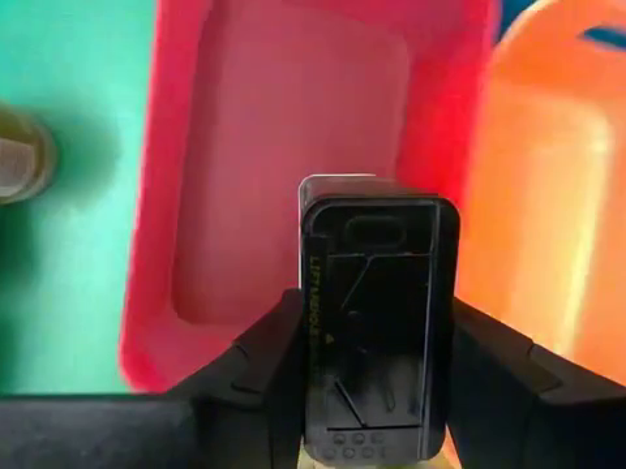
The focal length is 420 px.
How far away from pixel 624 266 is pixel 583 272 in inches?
0.96

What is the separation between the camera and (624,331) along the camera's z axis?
0.235 meters

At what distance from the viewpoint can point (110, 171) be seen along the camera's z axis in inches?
8.07

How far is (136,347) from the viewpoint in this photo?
0.155 m

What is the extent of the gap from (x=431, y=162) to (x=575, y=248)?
137 millimetres

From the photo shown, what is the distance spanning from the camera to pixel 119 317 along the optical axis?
213 millimetres

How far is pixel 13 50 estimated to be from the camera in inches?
7.54

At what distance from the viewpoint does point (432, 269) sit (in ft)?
0.268

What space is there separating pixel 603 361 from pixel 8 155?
31.5 centimetres

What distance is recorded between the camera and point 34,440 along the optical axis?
0.121 feet

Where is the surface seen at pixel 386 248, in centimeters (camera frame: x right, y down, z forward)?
(1.4, 0.3, 8.1)

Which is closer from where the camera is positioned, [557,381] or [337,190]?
[557,381]

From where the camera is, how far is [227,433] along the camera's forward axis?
4.4cm

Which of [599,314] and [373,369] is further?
[599,314]

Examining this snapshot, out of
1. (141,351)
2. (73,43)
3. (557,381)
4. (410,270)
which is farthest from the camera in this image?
(73,43)

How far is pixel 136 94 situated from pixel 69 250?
8.1cm

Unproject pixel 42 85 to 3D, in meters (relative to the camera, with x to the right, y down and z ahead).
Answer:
(-0.123, -0.068, 0.195)
